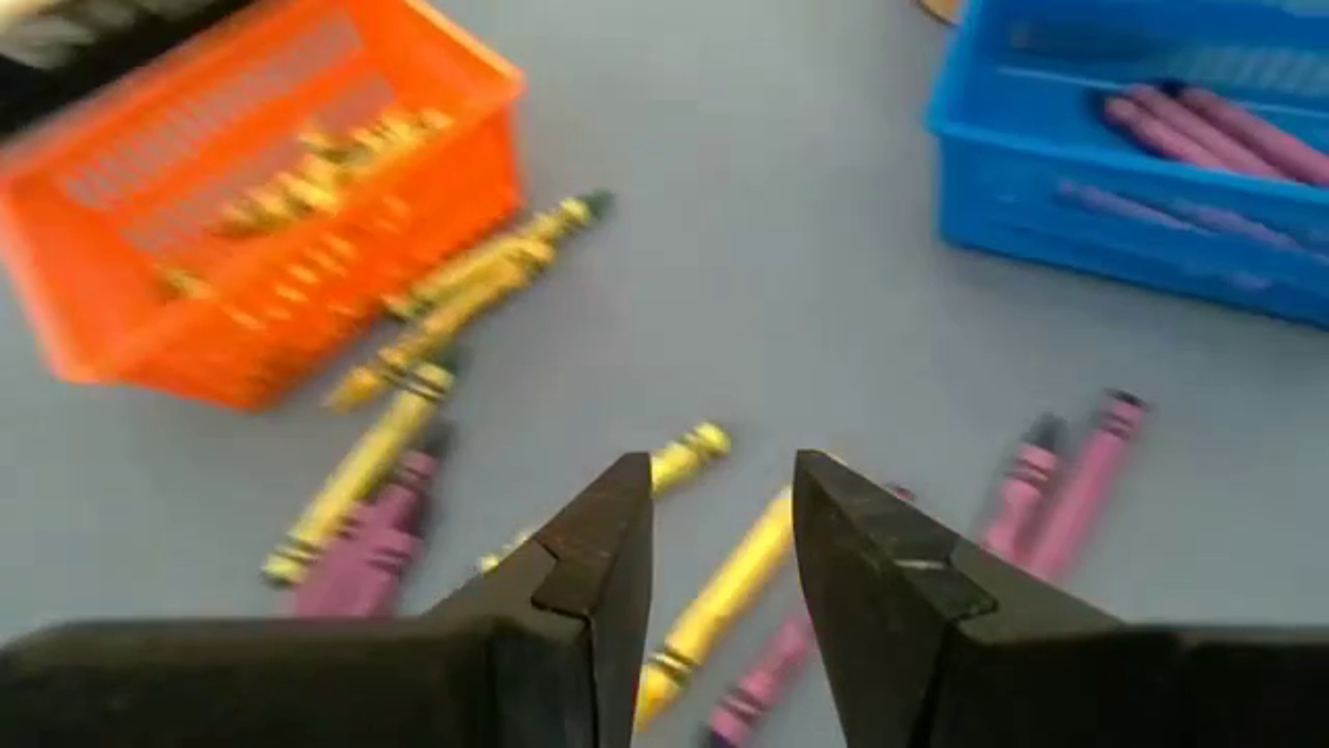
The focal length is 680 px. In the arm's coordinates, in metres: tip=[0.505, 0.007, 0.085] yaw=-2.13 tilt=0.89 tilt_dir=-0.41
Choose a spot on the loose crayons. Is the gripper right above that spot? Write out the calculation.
Loose crayons: pixel (744, 576)
Spot straight below the gripper: (757, 591)
Gap right in the image ≈ -0.004 m
Gap up in the image ≈ 0.004 m
Image right, in the arm's axes = (cos(yaw), sin(yaw)) = (cos(-2.13), sin(-2.13)) = (-0.531, -0.848)
Image up, in the arm's axes = (-sin(yaw), cos(yaw)) = (0.848, -0.531)
Move = gap right * image right + gap up * image up = -0.004 * (-0.531, -0.848) + 0.004 * (0.848, -0.531) = (0.006, 0.001) m
Target = tip + move = (0.505, 0.007) + (0.006, 0.001) = (0.511, 0.008) m
Distance to move = sqrt(0.006^2 + 0.001^2) = 0.006 m
Lined up (within 0.02 m)? 0.006 < 0.02, so yes
